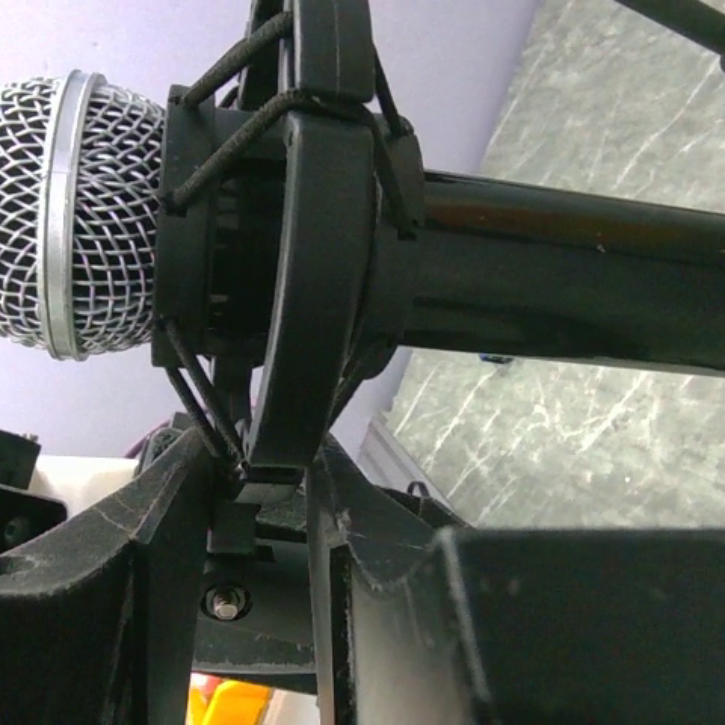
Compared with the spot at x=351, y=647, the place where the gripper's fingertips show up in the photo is higher.
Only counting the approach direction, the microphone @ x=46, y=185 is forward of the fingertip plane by 8 millimetres.
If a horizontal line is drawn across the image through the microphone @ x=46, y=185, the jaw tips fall below it.
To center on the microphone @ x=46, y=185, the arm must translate left.
